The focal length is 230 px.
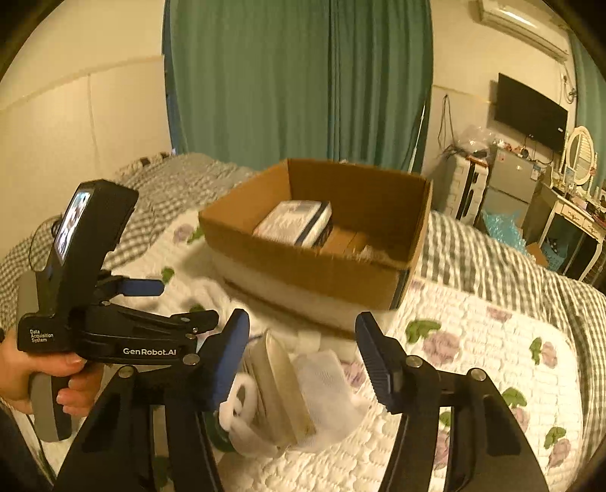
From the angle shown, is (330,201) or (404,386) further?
(330,201)

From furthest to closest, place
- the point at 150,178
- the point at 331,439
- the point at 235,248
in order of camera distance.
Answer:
the point at 150,178 → the point at 235,248 → the point at 331,439

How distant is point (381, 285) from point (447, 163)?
1.822m

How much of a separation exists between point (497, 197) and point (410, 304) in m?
1.606

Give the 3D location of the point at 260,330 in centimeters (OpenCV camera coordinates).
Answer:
(-4.4, 8.1, 23.5)

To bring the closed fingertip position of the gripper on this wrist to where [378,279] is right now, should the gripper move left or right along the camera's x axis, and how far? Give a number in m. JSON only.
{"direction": "right", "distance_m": 0.052}

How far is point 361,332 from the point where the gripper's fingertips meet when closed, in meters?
0.037

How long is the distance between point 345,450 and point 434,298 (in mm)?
212

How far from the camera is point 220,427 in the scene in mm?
128

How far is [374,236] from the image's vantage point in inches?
13.75

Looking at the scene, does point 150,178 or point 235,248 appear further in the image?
point 150,178

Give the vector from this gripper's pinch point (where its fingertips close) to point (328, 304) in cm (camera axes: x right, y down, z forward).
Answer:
(2.1, 0.8, 7.2)

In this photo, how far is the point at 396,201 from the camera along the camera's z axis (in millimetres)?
301

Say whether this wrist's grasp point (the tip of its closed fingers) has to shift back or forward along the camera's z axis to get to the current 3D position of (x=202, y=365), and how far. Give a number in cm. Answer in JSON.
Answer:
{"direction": "back", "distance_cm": 5.7}

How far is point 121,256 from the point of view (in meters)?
0.320

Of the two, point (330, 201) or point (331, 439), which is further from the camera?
point (330, 201)

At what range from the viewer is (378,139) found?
1.892 m

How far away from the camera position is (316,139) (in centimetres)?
189.3

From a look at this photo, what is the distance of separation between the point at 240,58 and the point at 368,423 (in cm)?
152.1

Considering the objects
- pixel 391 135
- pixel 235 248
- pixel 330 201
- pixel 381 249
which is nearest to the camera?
pixel 235 248

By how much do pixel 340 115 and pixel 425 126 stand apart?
2.599 feet

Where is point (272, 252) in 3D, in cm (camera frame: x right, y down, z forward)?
(-2.6, -0.1, 19.4)

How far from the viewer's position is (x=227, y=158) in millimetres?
1202

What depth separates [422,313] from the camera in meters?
0.250

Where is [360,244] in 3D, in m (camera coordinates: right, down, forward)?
(0.085, -0.014, 0.339)

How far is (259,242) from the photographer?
19.5 centimetres

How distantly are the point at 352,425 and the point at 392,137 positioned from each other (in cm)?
219.1
